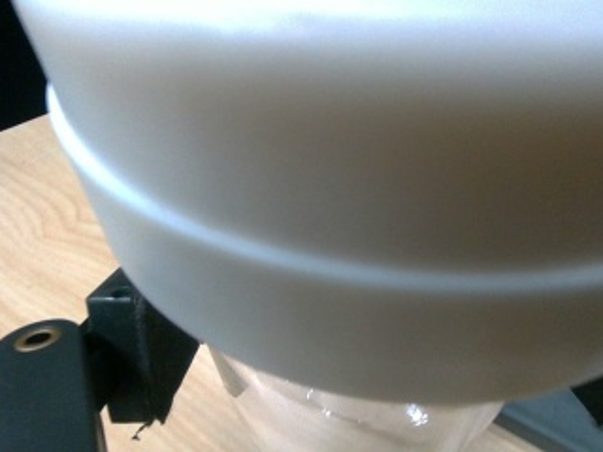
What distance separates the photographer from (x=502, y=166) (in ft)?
0.115

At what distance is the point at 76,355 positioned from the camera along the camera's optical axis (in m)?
0.065

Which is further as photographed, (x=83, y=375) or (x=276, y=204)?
(x=83, y=375)

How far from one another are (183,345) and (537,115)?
0.254 feet

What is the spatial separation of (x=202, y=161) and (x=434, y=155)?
0.073ft

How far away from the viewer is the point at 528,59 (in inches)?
1.28

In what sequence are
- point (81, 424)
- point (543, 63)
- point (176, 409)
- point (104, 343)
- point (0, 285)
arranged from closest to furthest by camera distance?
point (543, 63) < point (81, 424) < point (104, 343) < point (176, 409) < point (0, 285)

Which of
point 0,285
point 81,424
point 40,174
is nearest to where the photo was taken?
point 81,424

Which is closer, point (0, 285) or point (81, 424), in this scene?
point (81, 424)

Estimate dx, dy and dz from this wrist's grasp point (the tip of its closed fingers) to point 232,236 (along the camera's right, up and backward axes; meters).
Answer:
(-0.021, 0.005, 0.066)

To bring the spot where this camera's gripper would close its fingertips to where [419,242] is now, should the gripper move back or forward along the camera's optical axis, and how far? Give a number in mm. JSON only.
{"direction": "back", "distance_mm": 71}

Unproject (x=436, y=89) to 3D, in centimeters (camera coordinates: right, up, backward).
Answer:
(1.1, 1.1, -3.3)

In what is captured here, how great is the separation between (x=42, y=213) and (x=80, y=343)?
0.324 metres

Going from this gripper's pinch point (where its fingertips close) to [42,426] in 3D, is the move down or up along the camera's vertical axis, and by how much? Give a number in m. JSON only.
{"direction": "down", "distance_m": 0.019}

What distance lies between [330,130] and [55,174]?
0.414m

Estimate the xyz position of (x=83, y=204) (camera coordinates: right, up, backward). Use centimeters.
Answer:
(-17.8, 1.8, -34.3)

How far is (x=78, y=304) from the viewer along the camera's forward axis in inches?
10.44

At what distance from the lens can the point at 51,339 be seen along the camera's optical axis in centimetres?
6.9

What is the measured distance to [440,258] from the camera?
41 millimetres

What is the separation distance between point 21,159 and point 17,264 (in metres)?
0.155

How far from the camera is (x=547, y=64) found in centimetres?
3.2

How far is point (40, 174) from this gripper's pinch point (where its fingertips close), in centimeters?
37.4

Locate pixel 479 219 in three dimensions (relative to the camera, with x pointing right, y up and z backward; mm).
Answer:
(17, 1, -38)

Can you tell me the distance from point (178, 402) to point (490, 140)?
22.1cm

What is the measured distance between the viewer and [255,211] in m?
0.043

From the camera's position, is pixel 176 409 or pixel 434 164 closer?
pixel 434 164

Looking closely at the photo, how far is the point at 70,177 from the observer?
37.4 cm
